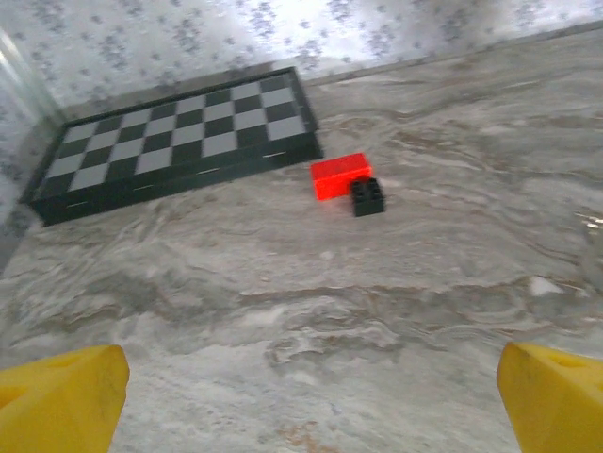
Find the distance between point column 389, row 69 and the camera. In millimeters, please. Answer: ~590 millimeters
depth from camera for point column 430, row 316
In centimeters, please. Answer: ~29.0 centimeters
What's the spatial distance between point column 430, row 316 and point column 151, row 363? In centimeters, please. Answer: ~22.9 centimeters
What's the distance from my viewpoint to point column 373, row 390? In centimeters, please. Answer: ~25.9 centimeters
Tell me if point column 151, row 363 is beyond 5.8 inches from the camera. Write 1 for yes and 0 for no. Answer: 1
